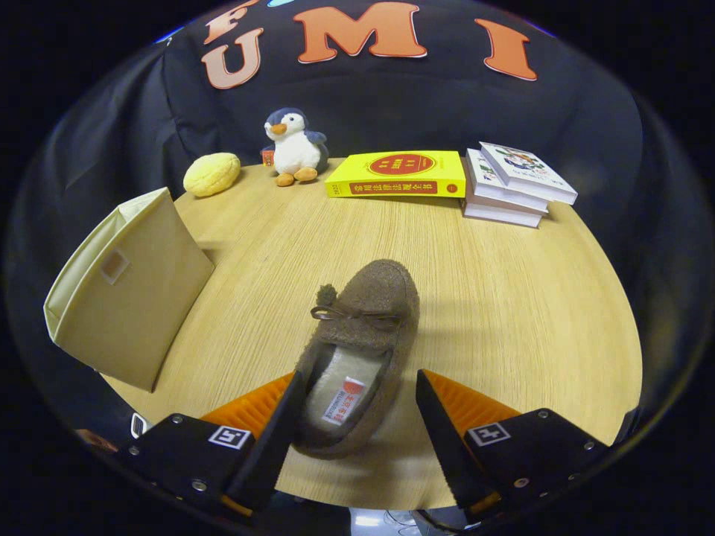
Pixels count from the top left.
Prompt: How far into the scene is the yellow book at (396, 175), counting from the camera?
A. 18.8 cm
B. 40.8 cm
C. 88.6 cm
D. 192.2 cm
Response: B.

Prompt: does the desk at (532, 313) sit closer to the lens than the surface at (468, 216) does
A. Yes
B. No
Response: A.

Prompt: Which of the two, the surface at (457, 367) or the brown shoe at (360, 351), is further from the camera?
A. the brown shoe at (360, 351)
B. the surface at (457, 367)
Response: B.

